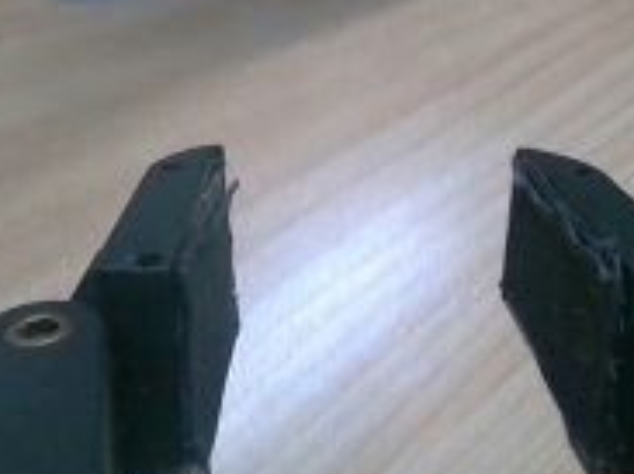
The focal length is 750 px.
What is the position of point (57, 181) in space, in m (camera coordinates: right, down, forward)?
(-0.065, -0.014, 0.189)

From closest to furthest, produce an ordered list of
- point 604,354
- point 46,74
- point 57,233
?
point 604,354 → point 57,233 → point 46,74

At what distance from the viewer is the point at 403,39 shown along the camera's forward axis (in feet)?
0.81

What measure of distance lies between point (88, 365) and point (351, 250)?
0.427ft

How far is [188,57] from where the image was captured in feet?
0.73

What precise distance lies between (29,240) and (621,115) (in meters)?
0.19

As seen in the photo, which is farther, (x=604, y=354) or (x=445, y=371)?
(x=445, y=371)

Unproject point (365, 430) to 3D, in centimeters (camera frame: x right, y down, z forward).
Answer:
(1.1, 4.4, 17.1)

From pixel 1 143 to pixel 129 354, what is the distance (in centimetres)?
13.1

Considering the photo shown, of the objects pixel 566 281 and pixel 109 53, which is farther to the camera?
pixel 109 53

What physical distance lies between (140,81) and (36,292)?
0.234 feet

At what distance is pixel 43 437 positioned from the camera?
0.204 ft

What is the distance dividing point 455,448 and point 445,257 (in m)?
0.05

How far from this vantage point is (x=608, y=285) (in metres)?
0.08

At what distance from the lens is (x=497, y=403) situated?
0.18 m

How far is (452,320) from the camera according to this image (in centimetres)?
19.2

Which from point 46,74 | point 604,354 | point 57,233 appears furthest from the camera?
point 46,74

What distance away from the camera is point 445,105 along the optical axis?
23.6 cm

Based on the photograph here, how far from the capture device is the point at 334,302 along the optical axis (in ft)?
0.62

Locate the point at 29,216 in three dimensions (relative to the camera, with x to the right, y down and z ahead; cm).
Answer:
(-6.9, -0.5, 18.2)

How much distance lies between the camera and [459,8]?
0.27m

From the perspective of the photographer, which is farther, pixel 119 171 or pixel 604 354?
pixel 119 171
